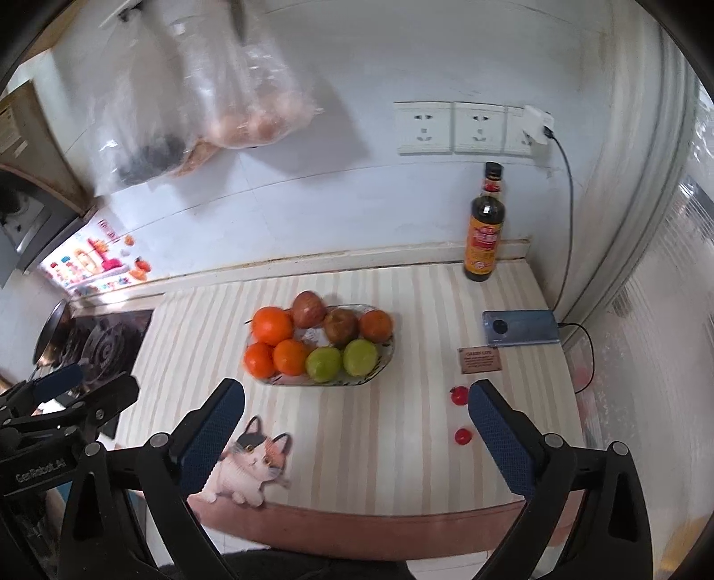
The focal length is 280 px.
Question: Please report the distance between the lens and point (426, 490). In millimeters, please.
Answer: 326

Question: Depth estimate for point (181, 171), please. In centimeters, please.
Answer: 36

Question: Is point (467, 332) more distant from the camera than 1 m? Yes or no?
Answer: no

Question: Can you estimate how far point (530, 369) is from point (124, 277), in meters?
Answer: 1.09

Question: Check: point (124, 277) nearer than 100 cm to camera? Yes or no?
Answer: yes

